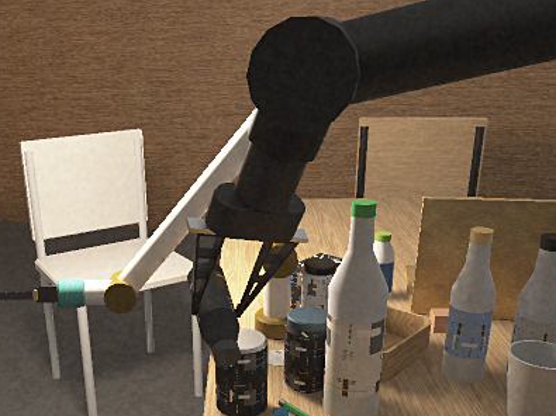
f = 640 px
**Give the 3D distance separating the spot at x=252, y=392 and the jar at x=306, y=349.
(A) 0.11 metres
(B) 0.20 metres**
A

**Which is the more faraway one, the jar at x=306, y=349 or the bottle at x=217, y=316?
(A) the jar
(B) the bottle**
A

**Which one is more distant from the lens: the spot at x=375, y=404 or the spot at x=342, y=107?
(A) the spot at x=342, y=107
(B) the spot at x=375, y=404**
B

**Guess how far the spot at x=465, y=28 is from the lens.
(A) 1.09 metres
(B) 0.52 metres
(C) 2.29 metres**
B

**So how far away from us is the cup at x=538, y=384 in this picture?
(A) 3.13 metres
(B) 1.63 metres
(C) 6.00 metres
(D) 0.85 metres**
D

